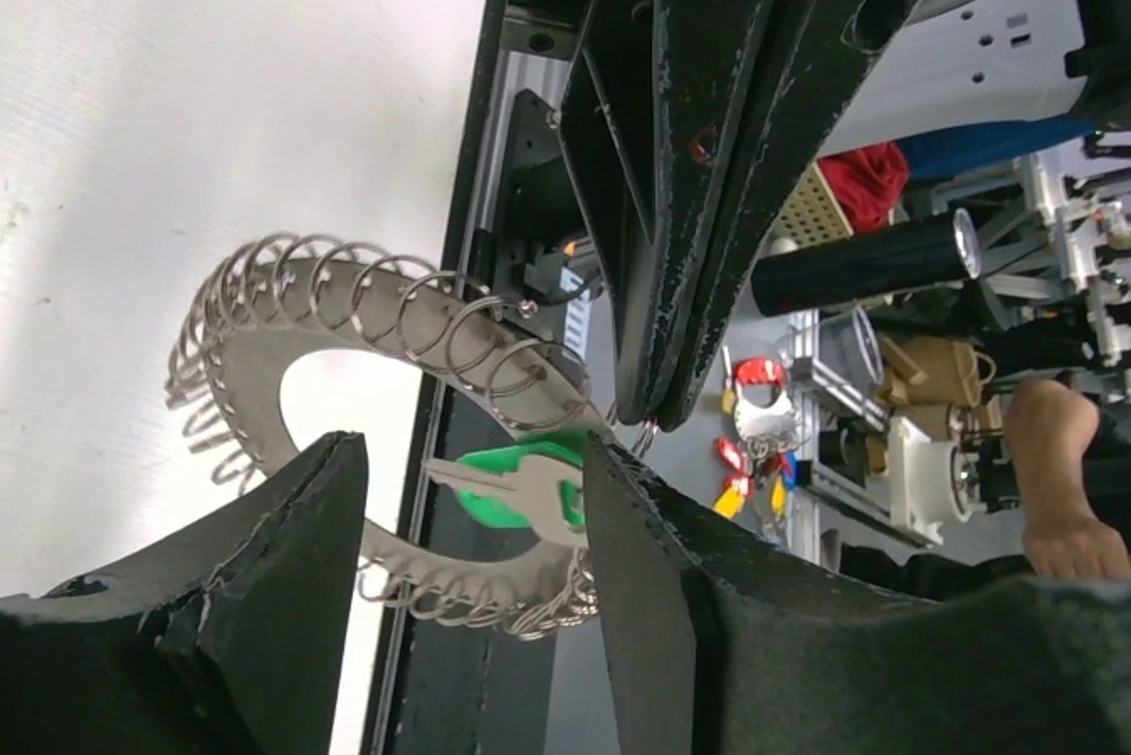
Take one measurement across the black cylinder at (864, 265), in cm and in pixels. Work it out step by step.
True size ≈ 6.5 cm
Endpoints: (858, 236), (871, 297)
Apparent size = √((871 − 858)² + (297 − 236)²) = 62 px
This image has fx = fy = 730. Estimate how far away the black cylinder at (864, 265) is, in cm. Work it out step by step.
Distance = focal length × true size ÷ apparent size = 730 × 6.5 ÷ 62 = 76.5 cm
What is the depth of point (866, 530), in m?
1.030
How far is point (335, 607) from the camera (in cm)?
12.0
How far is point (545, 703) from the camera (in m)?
0.495
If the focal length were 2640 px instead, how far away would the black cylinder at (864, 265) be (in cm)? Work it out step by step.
Distance = focal length × true size ÷ apparent size = 2640 × 6.5 ÷ 62 = 276.8 cm
